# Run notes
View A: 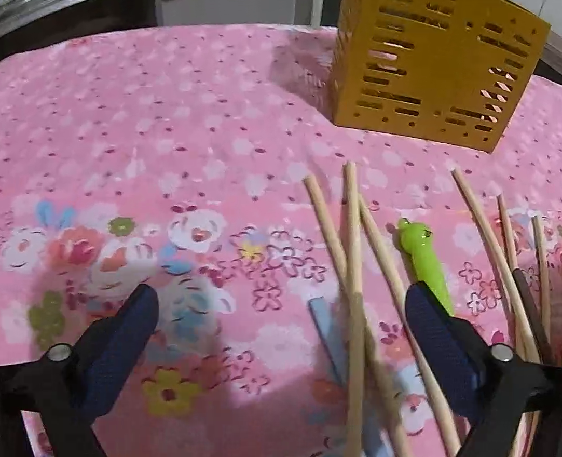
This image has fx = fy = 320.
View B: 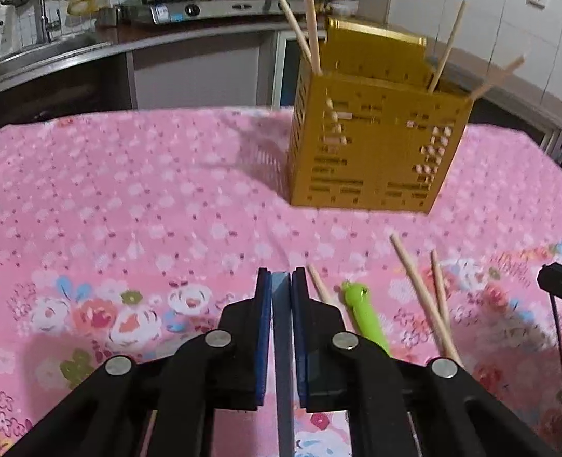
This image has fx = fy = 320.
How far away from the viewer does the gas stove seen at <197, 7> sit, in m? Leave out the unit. 0.861
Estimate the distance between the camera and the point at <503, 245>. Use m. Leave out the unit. 0.289
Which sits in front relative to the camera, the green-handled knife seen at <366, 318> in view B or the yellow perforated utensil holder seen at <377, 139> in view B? green-handled knife
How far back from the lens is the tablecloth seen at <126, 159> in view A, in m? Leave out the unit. 0.193
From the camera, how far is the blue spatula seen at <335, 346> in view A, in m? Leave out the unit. 0.139
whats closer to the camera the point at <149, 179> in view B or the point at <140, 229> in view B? point at <140, 229> in view B
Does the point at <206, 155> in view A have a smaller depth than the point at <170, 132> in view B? yep
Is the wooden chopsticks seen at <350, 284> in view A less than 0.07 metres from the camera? nope
